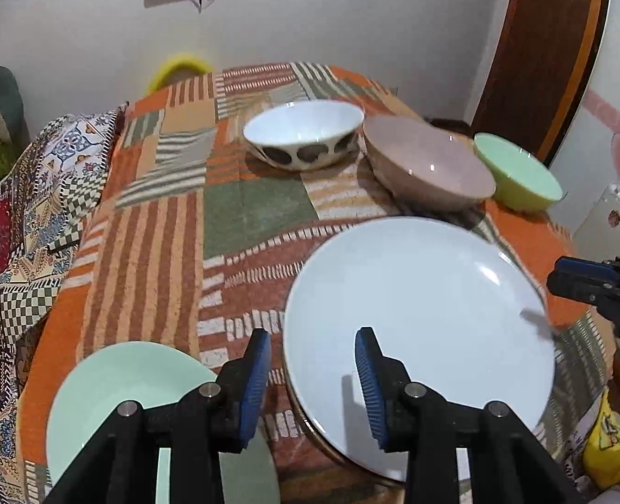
- Which is closer to the camera if you compare the spot at pixel <205, 235> and the large white plate at <422, 330>?
- the large white plate at <422, 330>
- So which is further, the spot at pixel <422, 358> or the spotted white bowl at <304, 133>?
- the spotted white bowl at <304, 133>
- The striped patchwork cloth at <163, 261> is how far from the camera (meters)? No need to be exact.
- 0.24 m
- Nearer to camera: the spot at pixel <139, 307>, or the spot at pixel <437, 77>?
- the spot at pixel <139, 307>
- Of the spot at pixel <397, 132> and the spot at pixel <127, 385>, which one is farther from the camera?
- the spot at pixel <397, 132>
